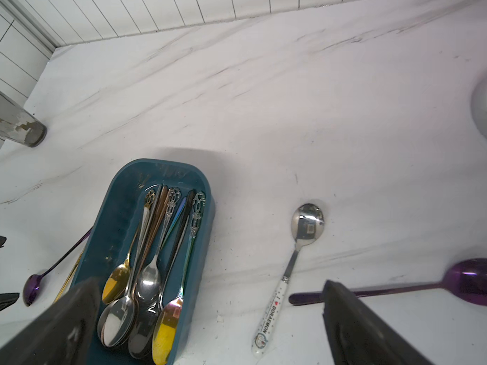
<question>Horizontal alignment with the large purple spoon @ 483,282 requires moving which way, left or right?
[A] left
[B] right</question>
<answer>B</answer>
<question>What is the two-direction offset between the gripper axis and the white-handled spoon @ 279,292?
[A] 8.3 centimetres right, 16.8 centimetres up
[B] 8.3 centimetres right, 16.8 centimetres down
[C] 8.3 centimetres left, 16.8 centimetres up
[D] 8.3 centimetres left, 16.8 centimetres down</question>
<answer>B</answer>
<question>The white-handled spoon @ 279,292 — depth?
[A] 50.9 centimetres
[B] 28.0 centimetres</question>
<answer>B</answer>
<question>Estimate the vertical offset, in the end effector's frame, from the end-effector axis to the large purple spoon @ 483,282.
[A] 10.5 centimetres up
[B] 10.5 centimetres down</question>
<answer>B</answer>
